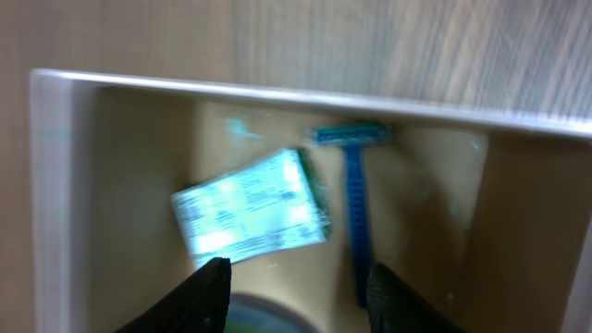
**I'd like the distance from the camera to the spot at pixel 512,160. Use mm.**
139mm

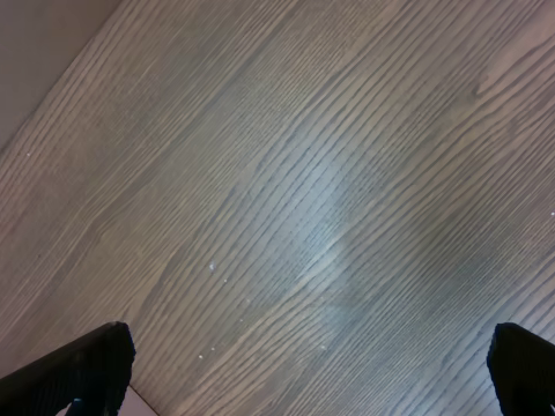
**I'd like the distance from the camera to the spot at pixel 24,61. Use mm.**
419mm

